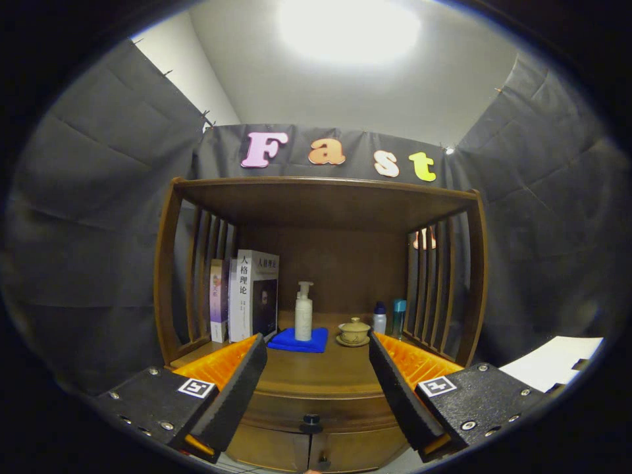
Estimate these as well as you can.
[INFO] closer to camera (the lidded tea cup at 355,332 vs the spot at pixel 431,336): the spot at pixel 431,336
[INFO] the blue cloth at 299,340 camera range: 46.9 centimeters
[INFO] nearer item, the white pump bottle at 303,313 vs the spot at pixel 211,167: the white pump bottle at 303,313
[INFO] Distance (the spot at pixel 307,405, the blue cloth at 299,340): 23.7 centimeters
